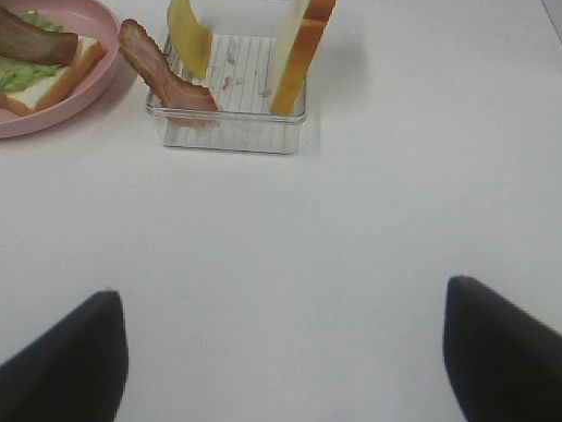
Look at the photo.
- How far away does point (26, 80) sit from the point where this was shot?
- Depth: 48.0 cm.
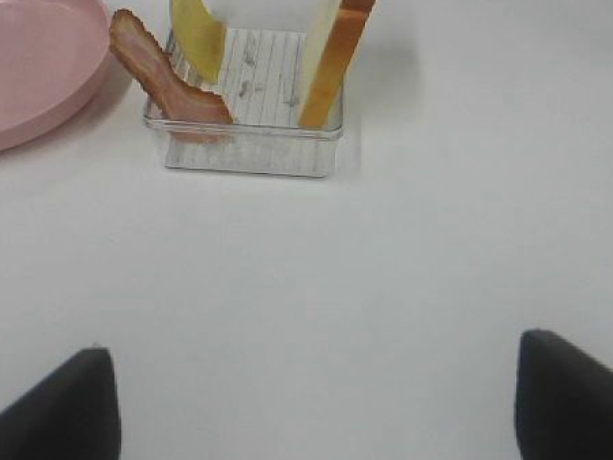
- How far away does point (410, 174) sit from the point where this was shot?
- Depth: 47.8 cm.
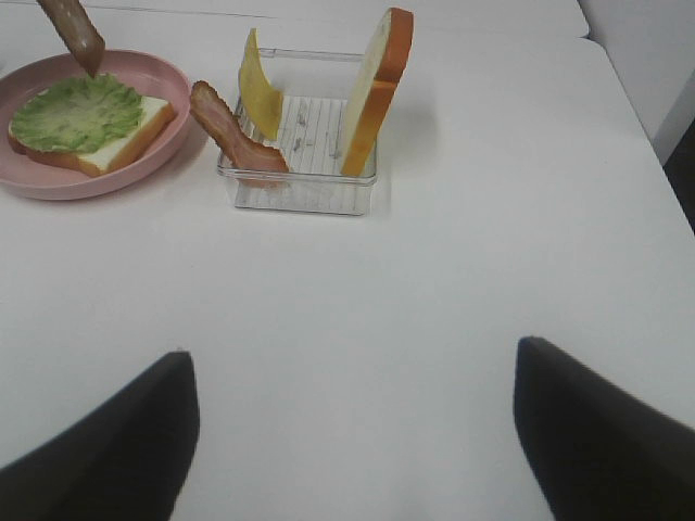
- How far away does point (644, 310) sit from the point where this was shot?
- Depth: 41.7 cm.
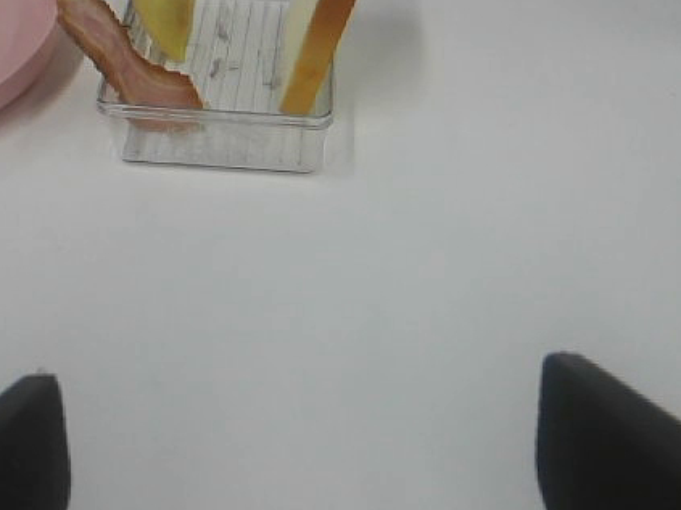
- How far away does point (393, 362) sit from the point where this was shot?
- Depth: 40.0 cm.
